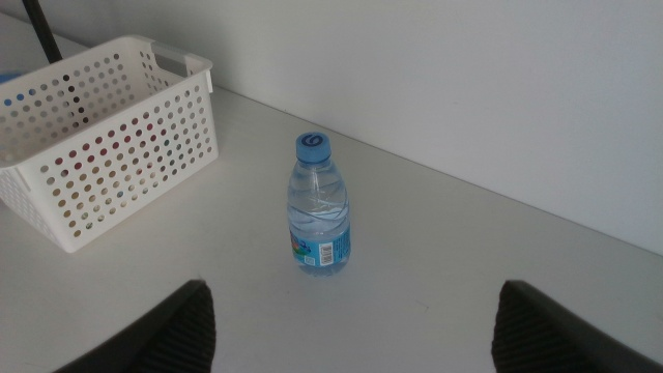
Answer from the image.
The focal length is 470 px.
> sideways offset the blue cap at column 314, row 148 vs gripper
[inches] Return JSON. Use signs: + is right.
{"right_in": -0.9}
